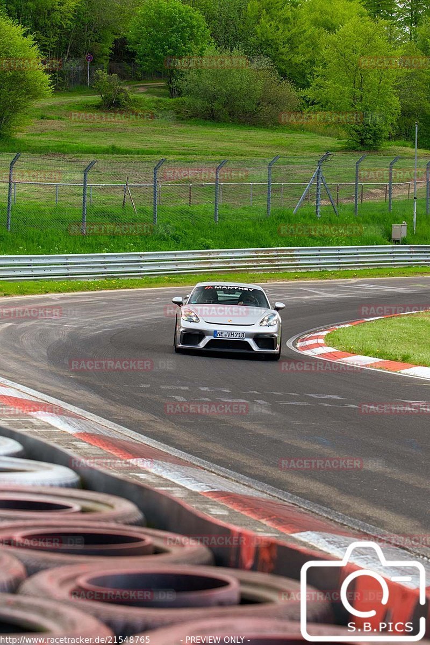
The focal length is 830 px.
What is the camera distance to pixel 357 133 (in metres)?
73.4

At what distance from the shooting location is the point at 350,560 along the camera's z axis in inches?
147

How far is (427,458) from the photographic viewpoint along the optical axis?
679cm

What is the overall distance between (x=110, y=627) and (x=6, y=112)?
2459 inches

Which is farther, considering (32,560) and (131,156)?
(131,156)

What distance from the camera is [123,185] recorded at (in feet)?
96.0

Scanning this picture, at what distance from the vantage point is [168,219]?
34.8 m

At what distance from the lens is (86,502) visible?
4133mm

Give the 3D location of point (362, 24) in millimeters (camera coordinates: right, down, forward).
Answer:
(14139, -28509, 79375)

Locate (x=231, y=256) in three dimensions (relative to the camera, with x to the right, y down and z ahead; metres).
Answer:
(0.63, -2.54, 31.67)

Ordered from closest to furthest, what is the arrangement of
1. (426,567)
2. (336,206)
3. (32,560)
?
1. (32,560)
2. (426,567)
3. (336,206)

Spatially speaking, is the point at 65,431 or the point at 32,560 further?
the point at 65,431

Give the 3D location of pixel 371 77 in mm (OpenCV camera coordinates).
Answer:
(14527, -22828, 77062)

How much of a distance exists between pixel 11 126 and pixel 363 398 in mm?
56828

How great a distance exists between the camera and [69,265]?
27.5 metres

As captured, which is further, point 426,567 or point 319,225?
point 319,225

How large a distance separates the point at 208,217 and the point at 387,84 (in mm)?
46688

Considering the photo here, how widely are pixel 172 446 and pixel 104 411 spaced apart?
1.69m

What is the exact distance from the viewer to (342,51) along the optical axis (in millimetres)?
77938

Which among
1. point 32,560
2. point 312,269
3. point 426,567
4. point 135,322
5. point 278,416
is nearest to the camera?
point 32,560

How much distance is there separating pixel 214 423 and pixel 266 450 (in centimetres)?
122

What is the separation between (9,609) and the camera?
2.53 metres

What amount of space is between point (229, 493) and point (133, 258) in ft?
79.4
